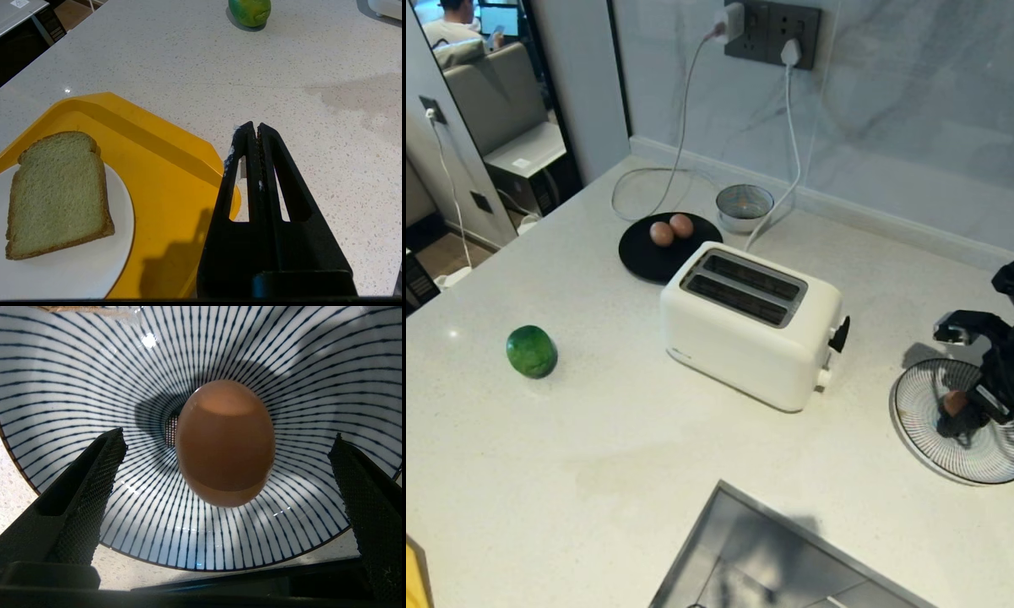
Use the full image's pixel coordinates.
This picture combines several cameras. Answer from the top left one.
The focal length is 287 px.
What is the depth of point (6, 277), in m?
0.301
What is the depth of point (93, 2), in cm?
184.3
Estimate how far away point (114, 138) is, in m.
0.394
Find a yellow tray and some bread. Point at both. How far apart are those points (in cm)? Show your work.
Yellow tray: at (158, 160), depth ≈ 37.7 cm
Bread: at (57, 192), depth ≈ 32.8 cm
Gap across the image ≈ 11.1 cm
Depth gap = 37.7 - 32.8 = 4.9 cm
Total distance = sqrt(gap across the image^2 + depth gap^2) = sqrt(11.1^2 + 4.9^2) = 12.1 cm
